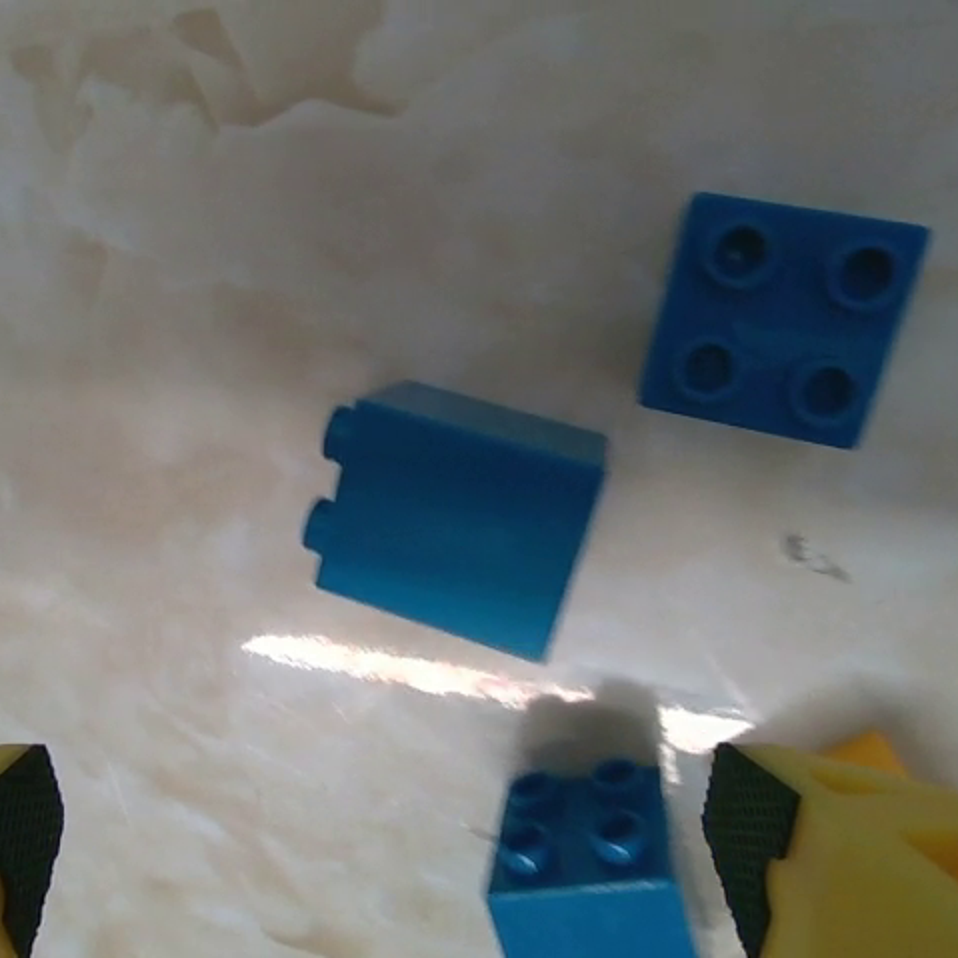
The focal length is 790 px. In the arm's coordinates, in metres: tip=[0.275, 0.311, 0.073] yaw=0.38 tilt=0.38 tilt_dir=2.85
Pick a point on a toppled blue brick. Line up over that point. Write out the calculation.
Toppled blue brick: at (455, 515)
Going straight down, the gripper lands at: (479, 600)
Error right in the image ≈ 0.001 m
Error up in the image ≈ 0.025 m
Image right, in the arm's axes = (cos(yaw), sin(yaw)) = (cos(0.38), sin(0.38)) = (0.929, 0.371)
Image up, in the arm's axes = (-sin(yaw), cos(yaw)) = (-0.371, 0.929)
Move = error right × image right + error up × image up = 0.001 × (0.929, 0.371) + 0.025 × (-0.371, 0.929) = (-0.008, 0.024) m
Goal = tip + move = (0.275, 0.311) + (-0.008, 0.024) = (0.267, 0.335) m
Length of the move = √((-0.008)² + 0.024²) = 0.025 m
Lined up before moving (within 0.02 m)? 0.025 ≥ 0.02, so no
